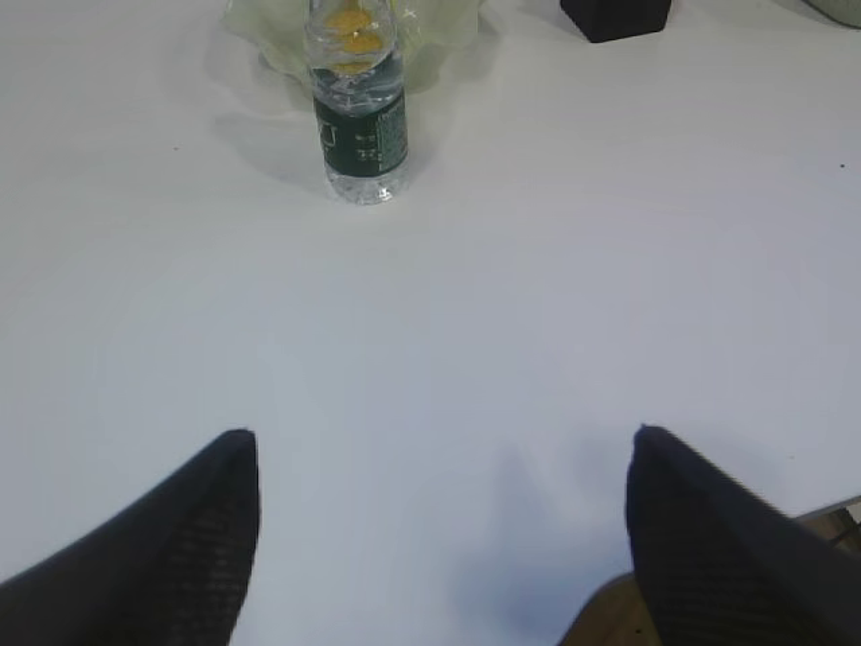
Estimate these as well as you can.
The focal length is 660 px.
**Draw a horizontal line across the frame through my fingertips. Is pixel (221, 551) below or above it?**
below

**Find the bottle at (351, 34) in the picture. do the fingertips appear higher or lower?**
lower

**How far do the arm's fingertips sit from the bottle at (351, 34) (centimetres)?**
31.6

